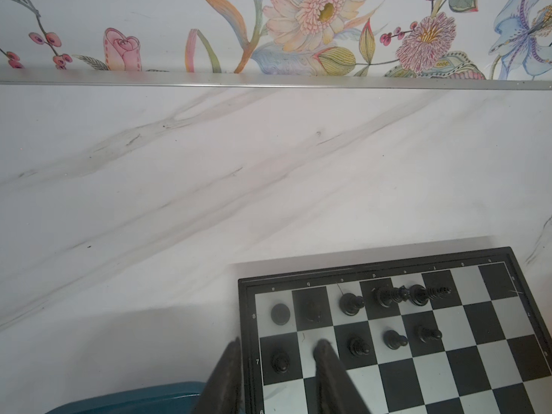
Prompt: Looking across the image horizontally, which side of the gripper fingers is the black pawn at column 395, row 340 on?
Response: right

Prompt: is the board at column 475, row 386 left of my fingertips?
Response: nope

